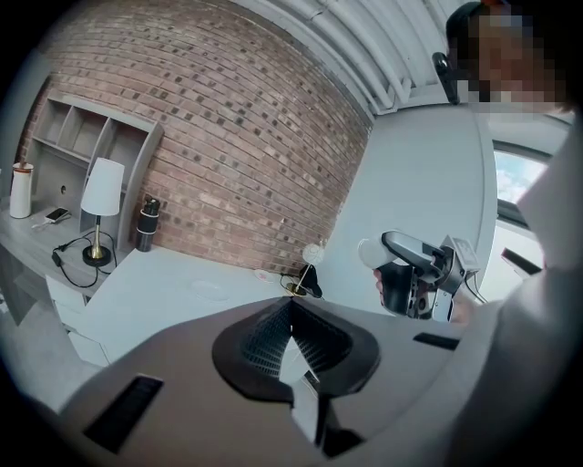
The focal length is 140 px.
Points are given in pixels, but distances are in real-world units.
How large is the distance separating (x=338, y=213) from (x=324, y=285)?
0.67 m

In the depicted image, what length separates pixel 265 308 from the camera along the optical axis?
8.9cm

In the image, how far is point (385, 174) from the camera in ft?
3.42

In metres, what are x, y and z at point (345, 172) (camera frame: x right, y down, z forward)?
(0.509, -0.526, 1.146)

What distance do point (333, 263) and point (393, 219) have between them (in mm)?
617

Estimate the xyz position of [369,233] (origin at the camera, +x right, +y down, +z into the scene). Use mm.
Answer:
(652, 26, 1034)

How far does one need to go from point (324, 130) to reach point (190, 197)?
1.04 meters

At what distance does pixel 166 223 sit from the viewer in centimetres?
58.9

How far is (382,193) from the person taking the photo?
40.79 inches

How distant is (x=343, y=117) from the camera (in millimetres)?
970

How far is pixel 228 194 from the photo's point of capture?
72.4 cm

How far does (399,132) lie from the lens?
39.59 inches

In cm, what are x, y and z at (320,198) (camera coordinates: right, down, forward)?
(24.4, -25.9, 106.7)

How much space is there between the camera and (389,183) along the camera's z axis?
1009 mm

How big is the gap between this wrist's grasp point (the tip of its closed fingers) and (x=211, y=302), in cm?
53.5

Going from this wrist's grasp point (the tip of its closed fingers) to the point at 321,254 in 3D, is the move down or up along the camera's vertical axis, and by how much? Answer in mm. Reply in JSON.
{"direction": "down", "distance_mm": 80}

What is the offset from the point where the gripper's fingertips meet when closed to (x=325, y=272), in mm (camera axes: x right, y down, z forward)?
(316, 320, 1079)

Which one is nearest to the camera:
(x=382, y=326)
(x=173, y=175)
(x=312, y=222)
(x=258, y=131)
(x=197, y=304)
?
(x=382, y=326)

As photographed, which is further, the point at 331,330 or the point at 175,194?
the point at 175,194

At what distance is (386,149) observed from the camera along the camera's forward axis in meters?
1.07

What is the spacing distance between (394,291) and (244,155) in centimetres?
85.6

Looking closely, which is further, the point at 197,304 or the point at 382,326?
the point at 197,304

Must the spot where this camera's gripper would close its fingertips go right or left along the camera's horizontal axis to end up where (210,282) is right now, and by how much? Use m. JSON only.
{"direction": "left", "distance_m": 0.386}

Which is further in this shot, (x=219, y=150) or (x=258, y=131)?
(x=258, y=131)

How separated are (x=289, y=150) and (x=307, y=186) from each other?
0.28m

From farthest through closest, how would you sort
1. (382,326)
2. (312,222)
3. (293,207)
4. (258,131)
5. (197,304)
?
(312,222)
(293,207)
(258,131)
(197,304)
(382,326)

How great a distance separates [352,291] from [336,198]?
795 millimetres
